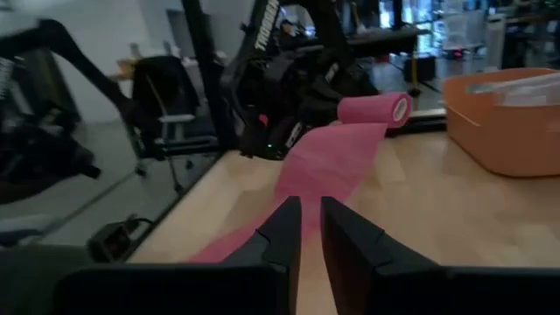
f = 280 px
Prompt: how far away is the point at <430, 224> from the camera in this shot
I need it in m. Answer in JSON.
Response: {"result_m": 0.374}

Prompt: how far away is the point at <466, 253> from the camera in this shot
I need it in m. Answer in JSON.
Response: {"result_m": 0.320}

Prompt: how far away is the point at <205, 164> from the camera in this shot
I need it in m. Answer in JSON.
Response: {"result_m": 0.722}

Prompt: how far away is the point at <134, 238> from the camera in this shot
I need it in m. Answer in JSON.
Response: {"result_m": 0.437}

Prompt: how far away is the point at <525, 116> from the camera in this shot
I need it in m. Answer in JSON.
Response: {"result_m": 0.385}

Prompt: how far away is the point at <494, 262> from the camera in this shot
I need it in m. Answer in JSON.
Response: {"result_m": 0.302}

